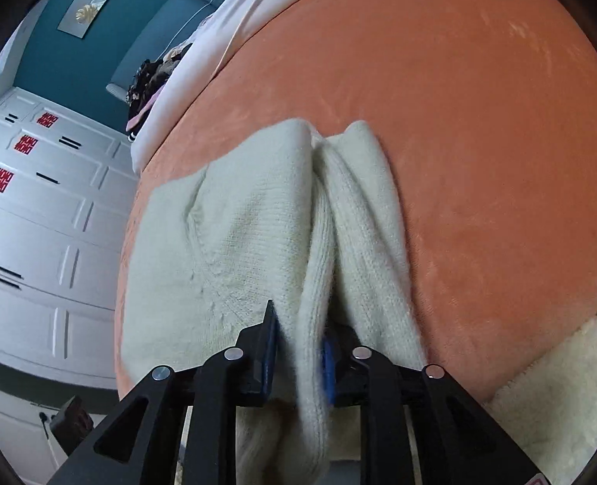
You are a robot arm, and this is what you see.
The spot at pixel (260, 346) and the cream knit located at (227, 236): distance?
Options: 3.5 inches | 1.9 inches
3.5 inches
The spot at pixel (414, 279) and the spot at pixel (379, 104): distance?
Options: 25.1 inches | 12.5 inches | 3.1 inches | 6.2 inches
6.2 inches
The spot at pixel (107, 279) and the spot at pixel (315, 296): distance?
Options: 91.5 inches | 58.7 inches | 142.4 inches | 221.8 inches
58.7 inches
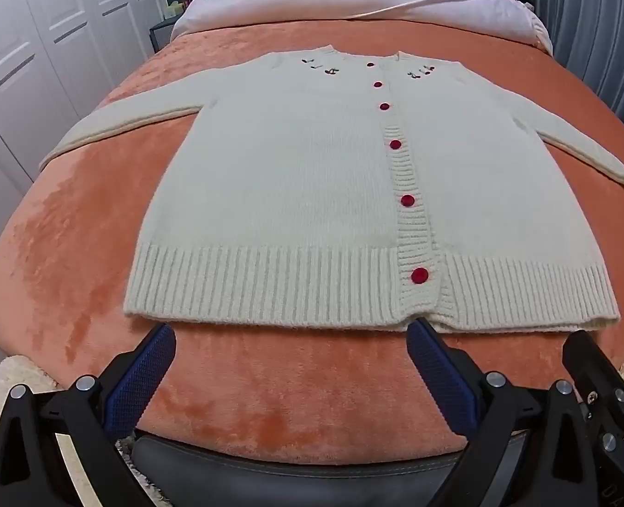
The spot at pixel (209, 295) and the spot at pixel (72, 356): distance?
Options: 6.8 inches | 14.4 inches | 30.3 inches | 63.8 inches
6.8 inches
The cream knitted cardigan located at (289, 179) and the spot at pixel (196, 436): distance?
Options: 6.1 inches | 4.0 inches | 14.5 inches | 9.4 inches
9.4 inches
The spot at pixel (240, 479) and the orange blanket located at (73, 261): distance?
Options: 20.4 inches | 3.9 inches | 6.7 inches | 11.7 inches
11.7 inches
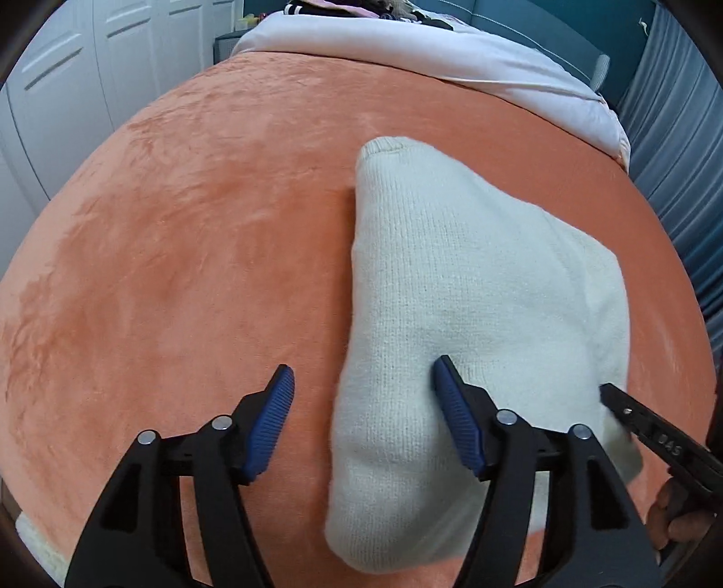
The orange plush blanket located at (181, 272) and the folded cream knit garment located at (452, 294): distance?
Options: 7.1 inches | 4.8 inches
7.1 inches
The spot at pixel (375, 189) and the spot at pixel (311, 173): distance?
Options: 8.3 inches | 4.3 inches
4.3 inches
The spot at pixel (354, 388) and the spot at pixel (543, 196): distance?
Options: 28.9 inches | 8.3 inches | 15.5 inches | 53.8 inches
15.5 inches
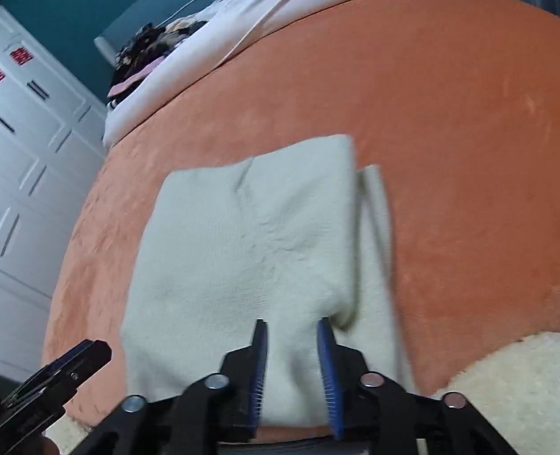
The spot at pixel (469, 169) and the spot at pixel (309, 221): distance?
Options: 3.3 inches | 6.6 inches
6.6 inches
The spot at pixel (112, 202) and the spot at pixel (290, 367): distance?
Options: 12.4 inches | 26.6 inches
26.6 inches
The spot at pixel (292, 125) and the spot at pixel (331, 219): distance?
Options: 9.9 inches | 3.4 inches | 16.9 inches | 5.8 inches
9.9 inches
